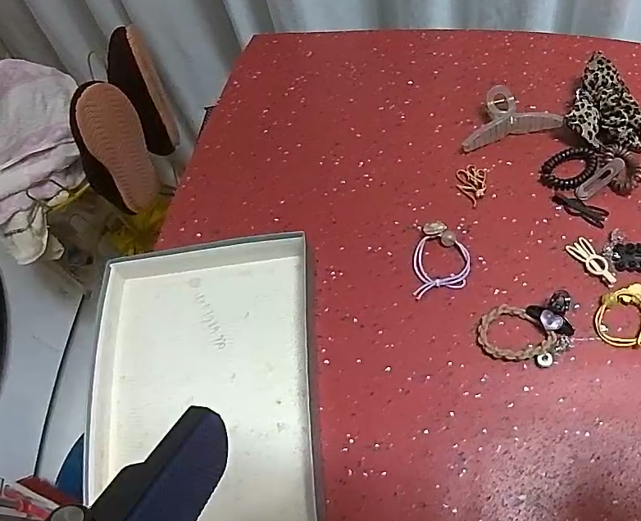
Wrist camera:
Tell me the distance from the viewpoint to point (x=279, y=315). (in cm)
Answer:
about 44.5 centimetres
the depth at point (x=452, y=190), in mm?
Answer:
about 470 millimetres
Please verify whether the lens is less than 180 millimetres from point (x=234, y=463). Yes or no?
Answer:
no
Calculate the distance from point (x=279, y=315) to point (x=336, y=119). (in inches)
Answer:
about 9.4 inches
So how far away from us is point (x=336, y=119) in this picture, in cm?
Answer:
about 55.3 centimetres
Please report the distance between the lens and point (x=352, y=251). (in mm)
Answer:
about 463 millimetres
